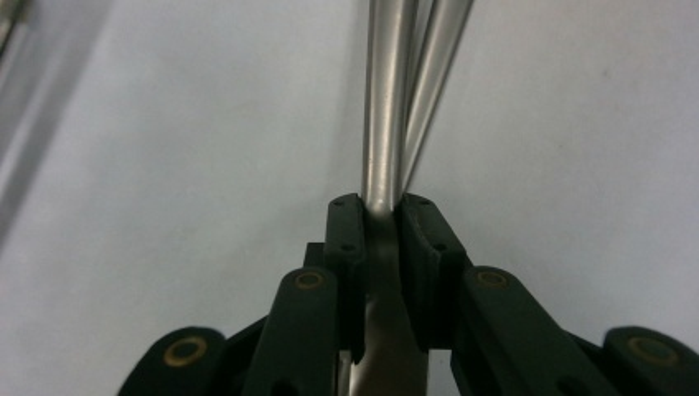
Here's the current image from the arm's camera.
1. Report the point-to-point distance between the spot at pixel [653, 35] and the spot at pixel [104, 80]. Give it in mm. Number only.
175
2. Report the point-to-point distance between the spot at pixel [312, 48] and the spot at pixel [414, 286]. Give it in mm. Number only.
80
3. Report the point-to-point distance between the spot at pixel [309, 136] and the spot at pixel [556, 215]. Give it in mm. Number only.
83
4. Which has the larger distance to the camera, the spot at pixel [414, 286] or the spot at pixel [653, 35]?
spot at pixel [653, 35]
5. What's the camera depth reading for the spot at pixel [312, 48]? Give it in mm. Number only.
114
